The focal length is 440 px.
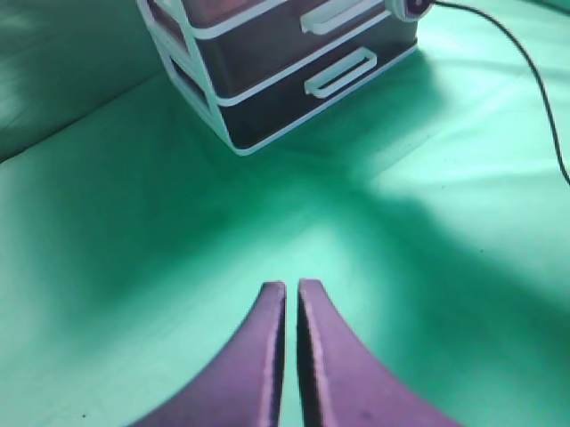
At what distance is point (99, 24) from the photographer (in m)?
0.59

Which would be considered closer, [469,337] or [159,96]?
[469,337]

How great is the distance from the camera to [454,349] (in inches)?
16.70

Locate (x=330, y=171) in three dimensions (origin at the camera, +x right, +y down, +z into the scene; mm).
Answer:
(60, -36, 566)

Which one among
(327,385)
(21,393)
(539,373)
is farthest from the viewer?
(21,393)

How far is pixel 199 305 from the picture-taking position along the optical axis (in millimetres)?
486

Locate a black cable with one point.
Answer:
[542, 90]

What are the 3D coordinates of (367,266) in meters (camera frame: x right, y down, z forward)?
(0.091, 0.075, 0.485)

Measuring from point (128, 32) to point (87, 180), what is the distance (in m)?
0.22

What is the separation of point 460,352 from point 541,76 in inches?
16.09

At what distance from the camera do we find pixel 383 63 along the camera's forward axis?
2.120 feet

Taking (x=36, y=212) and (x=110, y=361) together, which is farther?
(x=36, y=212)

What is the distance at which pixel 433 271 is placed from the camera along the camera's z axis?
1.546 feet

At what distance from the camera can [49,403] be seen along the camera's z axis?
0.45 metres

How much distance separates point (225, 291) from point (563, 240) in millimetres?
368

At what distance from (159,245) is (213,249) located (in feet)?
0.22

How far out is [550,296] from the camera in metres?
0.44

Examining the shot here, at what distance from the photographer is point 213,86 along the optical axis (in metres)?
0.51
